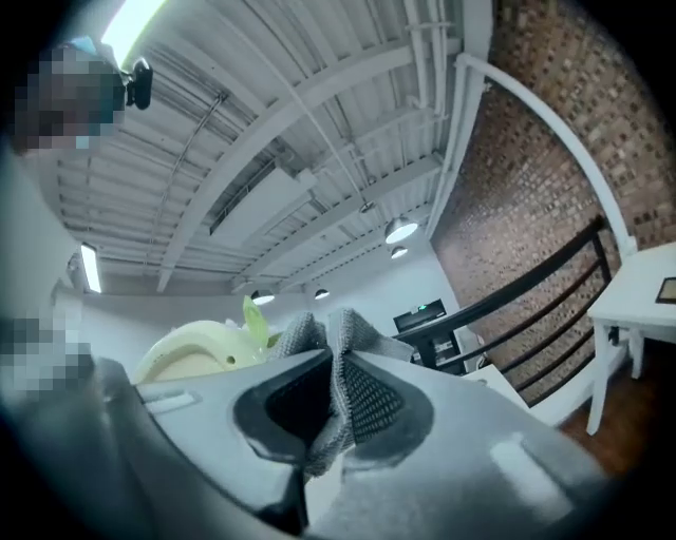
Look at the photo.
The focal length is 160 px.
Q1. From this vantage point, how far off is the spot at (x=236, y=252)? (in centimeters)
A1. Maybe 289 cm.

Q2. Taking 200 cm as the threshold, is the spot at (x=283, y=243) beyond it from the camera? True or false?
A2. true

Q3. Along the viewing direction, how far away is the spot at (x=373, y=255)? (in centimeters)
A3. 588 cm or so.

